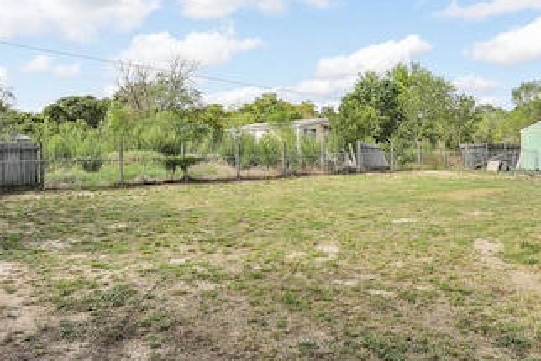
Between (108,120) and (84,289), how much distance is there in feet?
58.7

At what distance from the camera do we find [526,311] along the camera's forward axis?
3.86 m

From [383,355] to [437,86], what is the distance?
1170 inches

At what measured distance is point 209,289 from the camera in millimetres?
4676

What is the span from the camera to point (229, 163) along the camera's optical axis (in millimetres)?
18215

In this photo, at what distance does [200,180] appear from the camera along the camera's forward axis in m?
16.9

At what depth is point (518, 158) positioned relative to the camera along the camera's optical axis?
24.3 metres

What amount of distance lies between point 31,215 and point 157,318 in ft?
21.6

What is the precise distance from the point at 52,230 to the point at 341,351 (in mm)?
5989

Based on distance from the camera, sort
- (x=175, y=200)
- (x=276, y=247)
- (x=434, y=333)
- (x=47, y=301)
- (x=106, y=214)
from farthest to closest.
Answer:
(x=175, y=200) > (x=106, y=214) > (x=276, y=247) > (x=47, y=301) > (x=434, y=333)

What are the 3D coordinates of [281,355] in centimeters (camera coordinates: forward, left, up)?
(323, -8, -111)

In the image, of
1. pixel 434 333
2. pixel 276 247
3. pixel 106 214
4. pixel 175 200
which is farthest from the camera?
pixel 175 200

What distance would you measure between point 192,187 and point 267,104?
31825 mm

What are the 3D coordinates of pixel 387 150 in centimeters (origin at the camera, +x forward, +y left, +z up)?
(2422, -590, 156)

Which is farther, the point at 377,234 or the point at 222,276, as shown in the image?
the point at 377,234

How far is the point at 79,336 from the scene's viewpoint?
3.62m

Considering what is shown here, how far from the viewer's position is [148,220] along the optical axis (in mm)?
8741

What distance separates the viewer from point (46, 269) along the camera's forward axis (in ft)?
18.0

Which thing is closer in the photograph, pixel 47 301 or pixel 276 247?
pixel 47 301

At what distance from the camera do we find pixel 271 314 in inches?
157

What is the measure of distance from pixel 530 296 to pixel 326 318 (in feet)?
6.16

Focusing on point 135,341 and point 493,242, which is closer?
point 135,341

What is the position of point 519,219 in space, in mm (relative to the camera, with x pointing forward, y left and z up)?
(8245, -4313, -654)
